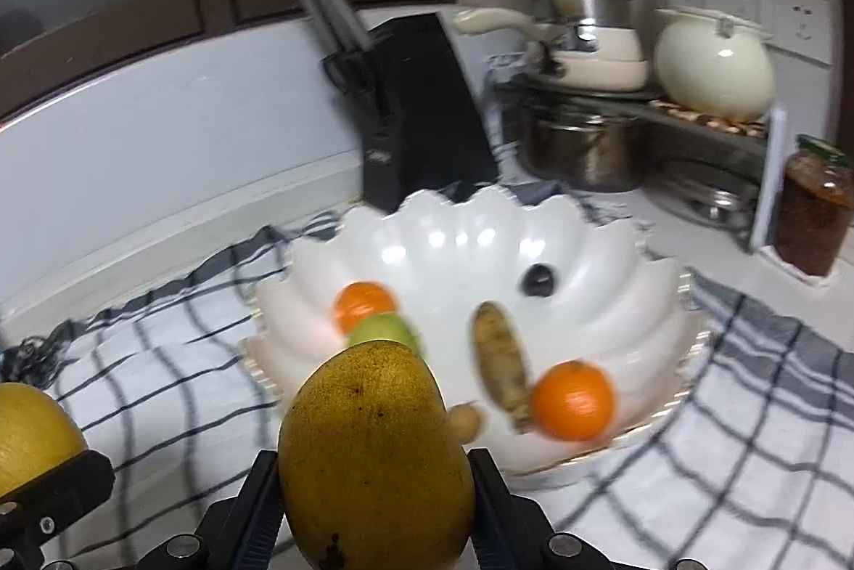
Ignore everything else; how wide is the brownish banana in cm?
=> That'd be about 2.9 cm.
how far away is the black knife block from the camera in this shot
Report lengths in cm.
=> That's 44.5 cm.
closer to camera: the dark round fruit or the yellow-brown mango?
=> The yellow-brown mango.
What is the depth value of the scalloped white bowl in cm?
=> I'd say 29.2 cm.
